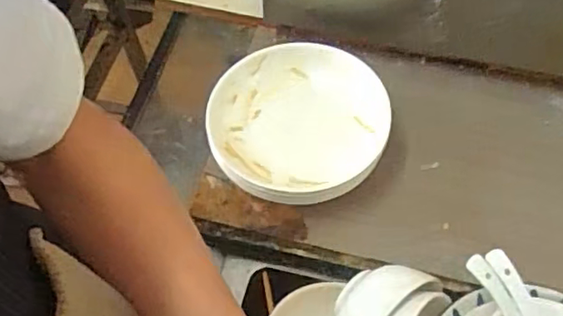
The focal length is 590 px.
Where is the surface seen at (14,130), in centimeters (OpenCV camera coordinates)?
(-13.2, -1.3, 29.1)

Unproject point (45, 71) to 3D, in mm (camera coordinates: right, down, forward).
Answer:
(-124, -45, 307)

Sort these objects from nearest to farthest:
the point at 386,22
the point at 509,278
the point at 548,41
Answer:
the point at 509,278 < the point at 548,41 < the point at 386,22

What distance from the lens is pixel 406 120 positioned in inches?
24.64

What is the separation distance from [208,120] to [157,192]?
27.0cm

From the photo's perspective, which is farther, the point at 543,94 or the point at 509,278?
the point at 543,94

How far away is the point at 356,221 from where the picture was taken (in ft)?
1.888

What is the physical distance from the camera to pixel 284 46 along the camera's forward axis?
61.6 cm

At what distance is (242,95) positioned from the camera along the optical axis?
622 millimetres

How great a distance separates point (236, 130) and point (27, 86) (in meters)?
0.302

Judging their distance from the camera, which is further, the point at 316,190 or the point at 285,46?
the point at 285,46

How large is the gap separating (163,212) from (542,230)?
0.396 meters

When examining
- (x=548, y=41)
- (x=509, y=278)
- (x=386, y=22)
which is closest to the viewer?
(x=509, y=278)

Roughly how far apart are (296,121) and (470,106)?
0.194m

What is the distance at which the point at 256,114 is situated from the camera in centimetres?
59.4

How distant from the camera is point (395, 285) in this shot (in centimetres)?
49.3

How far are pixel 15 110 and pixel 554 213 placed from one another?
48.6 cm

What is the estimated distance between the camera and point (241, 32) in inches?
28.87

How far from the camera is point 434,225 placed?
0.566 meters

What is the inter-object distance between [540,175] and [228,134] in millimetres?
312

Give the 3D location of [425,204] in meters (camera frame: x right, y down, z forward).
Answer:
(0.141, 0.045, 0.577)

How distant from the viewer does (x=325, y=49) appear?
0.618 meters

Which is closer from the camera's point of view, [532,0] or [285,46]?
[532,0]
